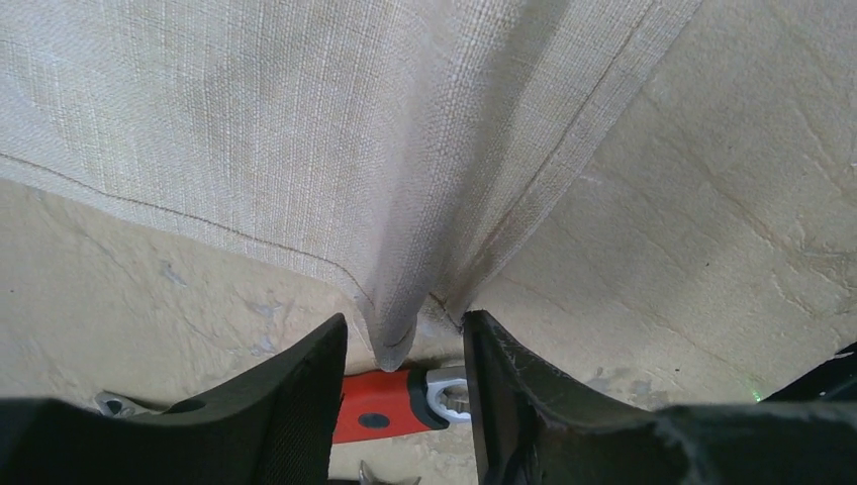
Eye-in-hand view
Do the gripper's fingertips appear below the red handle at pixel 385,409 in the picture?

No.

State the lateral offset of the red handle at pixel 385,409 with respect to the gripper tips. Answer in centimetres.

Seen from the wrist camera, the red handle at pixel 385,409 is offset from the fingertips by 1.3 centimetres left.

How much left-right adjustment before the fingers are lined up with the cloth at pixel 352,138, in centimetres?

In the left-right direction, the cloth at pixel 352,138 is displaced from the claw by 1.6 centimetres left.

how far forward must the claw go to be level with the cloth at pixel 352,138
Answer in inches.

For the fingertips to be even with the cloth at pixel 352,138, the arm must advance 1.0 inches.

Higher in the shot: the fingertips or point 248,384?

In the shot, the fingertips appear higher than point 248,384.

